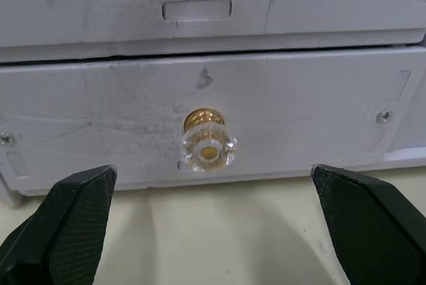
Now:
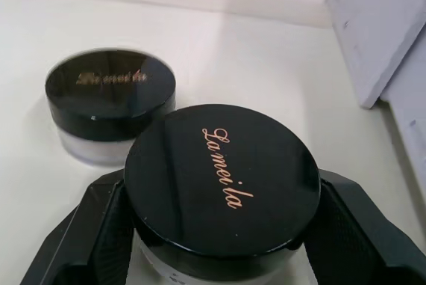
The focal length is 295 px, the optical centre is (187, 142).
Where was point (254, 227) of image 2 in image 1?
out of view
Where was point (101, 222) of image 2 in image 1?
on the gripper
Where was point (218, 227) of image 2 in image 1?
out of view
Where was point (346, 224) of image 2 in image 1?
on the gripper
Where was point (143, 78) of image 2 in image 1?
out of view
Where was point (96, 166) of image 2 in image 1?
out of view
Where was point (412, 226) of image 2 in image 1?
out of view
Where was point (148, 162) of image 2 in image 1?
out of view
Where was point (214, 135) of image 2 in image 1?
out of view
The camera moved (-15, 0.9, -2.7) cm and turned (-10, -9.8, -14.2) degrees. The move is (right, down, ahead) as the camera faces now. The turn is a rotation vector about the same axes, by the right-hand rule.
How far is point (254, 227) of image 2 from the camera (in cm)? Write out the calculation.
Match in image 1: out of view, so can't triangulate
Estimated depth ≈ 6.6 cm
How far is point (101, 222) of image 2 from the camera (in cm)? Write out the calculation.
Match in image 1: it moves with the camera, so can't triangulate
Estimated depth ≈ 6.4 cm
